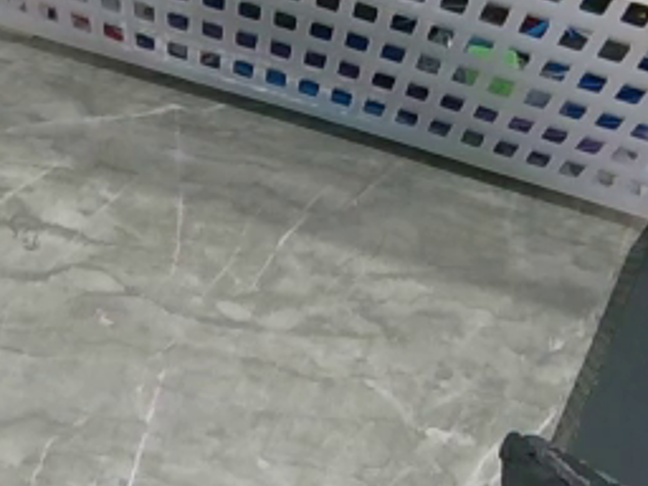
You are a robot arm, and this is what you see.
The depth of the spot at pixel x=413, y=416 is 0.27 metres.
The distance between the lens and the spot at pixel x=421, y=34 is 0.27 metres.
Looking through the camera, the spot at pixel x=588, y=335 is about 0.30 metres away.
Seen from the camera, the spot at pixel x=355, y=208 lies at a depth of 0.31 metres.
